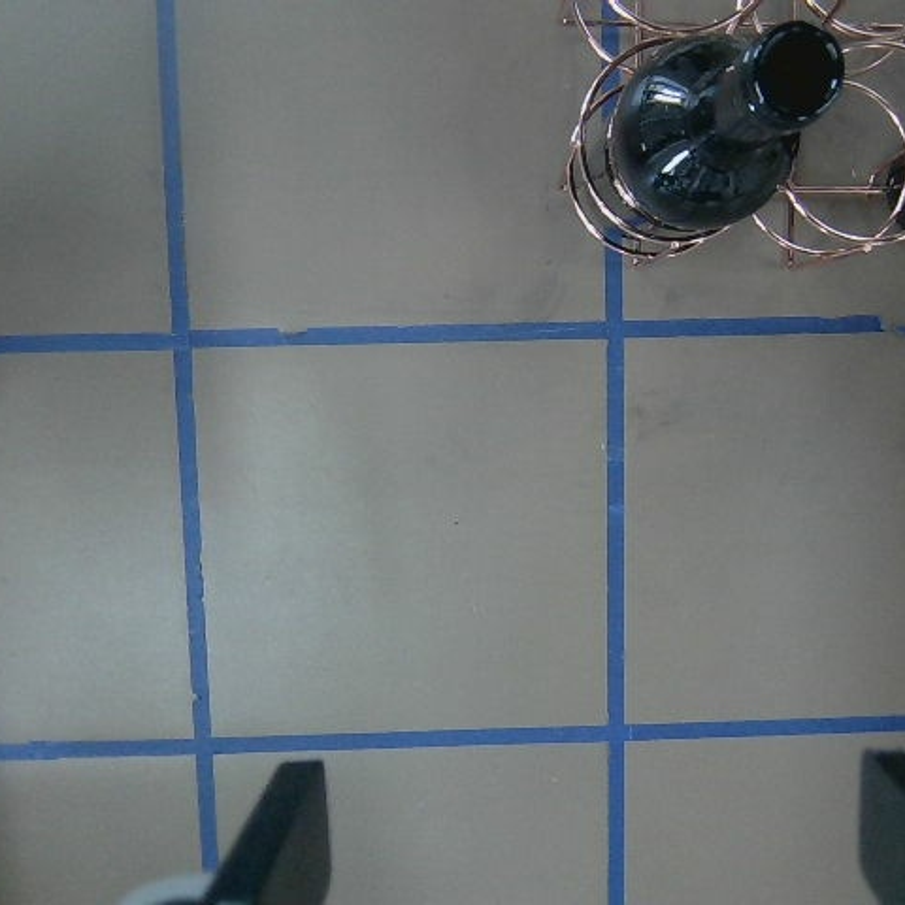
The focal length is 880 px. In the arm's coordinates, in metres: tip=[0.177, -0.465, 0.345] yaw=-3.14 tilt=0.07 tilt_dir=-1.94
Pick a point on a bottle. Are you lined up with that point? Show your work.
Bottle: pixel (709, 117)
Spot straight below the gripper: (529, 526)
Gap right in the picture ~ 0.057 m
Gap up in the picture ~ 0.164 m
Picture right, in the arm's axes = (cos(yaw), sin(yaw)) = (cos(-3.14), sin(-3.14)) = (-1.000, -0.002)
Picture up, in the arm's axes = (-sin(yaw), cos(yaw)) = (0.002, -1.000)
Move = gap right * picture right + gap up * picture up = 0.057 * (-1.000, -0.002) + 0.164 * (0.002, -1.000) = (-0.057, -0.164) m
Target = tip + move = (0.177, -0.465) + (-0.057, -0.164) = (0.120, -0.629) m
Distance to move = sqrt((-0.057)**2 + (-0.164)**2) = 0.174 m
Lined up (within 0.02 m)? 0.174 >= 0.02, so no
